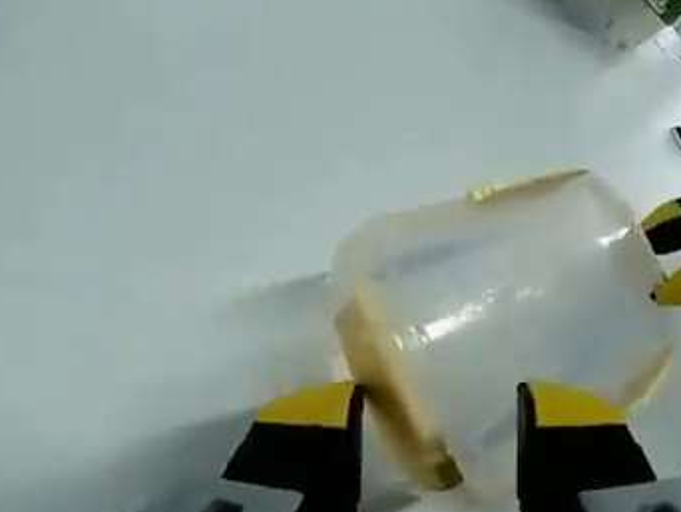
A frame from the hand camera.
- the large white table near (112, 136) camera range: 18.6 cm
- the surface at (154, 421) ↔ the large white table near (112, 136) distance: 13.2 cm
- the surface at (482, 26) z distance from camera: 36.5 cm
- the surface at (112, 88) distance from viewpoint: 19.4 cm
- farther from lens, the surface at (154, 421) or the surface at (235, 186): the surface at (235, 186)
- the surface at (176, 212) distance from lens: 18.7 cm
